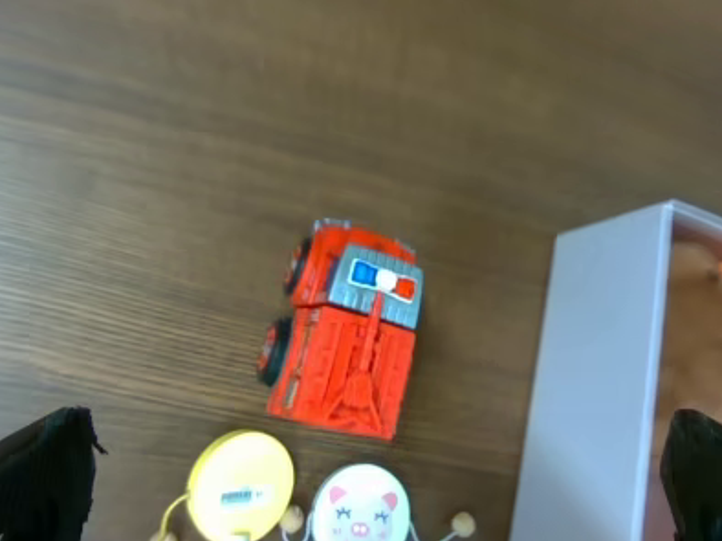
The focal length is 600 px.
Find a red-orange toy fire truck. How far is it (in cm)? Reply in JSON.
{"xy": [338, 349], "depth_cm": 24.2}
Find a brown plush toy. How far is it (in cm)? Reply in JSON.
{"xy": [713, 349], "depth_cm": 28.2}
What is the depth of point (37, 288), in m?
0.269
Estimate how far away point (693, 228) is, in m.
0.310
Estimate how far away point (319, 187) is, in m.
0.327
